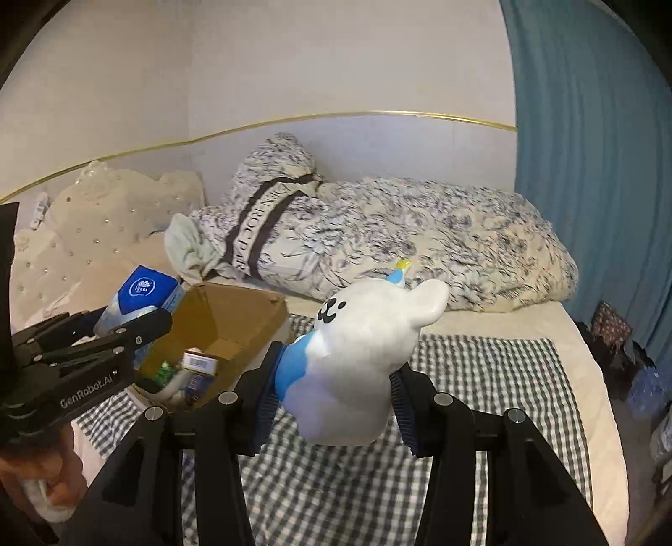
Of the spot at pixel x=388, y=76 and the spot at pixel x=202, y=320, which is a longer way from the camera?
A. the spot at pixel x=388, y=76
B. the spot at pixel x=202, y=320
A. the spot at pixel x=388, y=76
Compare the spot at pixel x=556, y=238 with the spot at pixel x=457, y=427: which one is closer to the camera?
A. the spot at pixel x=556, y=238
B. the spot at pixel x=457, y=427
B. the spot at pixel x=457, y=427
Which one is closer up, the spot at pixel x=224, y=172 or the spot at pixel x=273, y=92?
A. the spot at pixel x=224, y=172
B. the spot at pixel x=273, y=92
B. the spot at pixel x=273, y=92
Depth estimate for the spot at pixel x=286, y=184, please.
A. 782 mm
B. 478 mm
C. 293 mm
A. 782 mm
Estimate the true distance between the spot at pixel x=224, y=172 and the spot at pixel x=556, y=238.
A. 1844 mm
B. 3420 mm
A. 1844 mm
